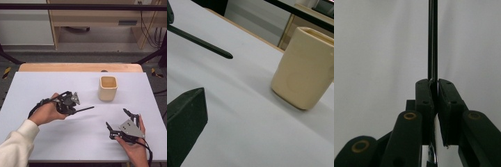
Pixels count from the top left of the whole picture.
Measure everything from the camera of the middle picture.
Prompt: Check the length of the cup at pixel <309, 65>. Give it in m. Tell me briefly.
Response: The longest measurement of the cup at pixel <309, 65> is around 0.130 meters.

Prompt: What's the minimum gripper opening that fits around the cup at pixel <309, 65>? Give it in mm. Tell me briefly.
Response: The physical width of the cup at pixel <309, 65> comes out to 78 millimeters.

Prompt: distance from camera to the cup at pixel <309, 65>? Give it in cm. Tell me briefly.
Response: Relative to the camera, the cup at pixel <309, 65> sits at a depth of 20.5 centimeters.

